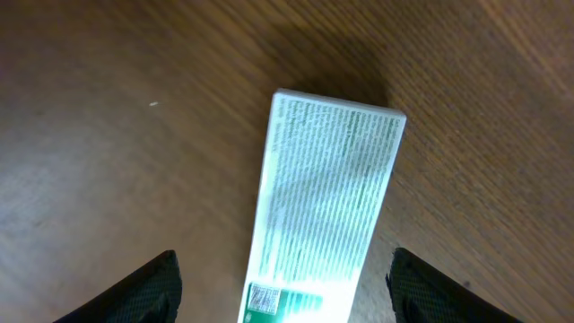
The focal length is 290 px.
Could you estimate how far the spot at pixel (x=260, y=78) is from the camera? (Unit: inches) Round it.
5 inches

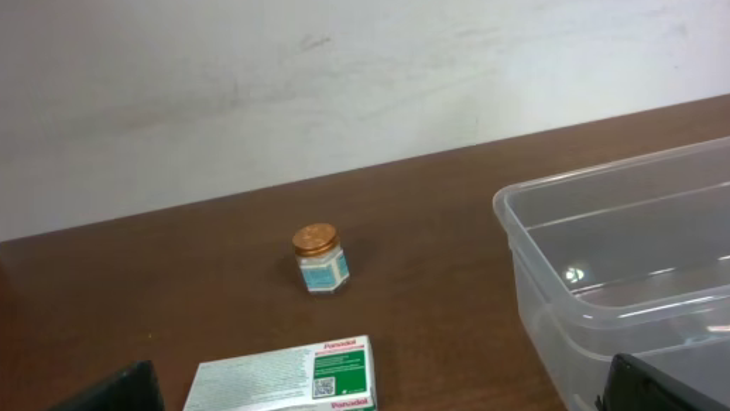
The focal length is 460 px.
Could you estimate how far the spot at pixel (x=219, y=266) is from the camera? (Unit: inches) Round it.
19 inches

